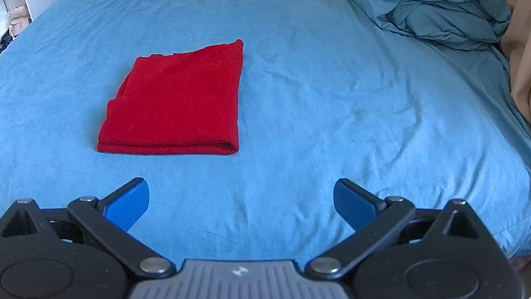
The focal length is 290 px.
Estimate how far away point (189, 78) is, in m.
0.528
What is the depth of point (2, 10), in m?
1.089
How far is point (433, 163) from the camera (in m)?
0.369
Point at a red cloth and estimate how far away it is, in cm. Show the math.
Position in the image: (177, 102)
Edges: (114, 97), (238, 97)
Size in pixels = 238 − 114 = 124 px
True size ≈ 21.7 cm
Depth = focal length × true size ÷ size in pixels = 290 × 21.7 ÷ 124 = 50.8 cm
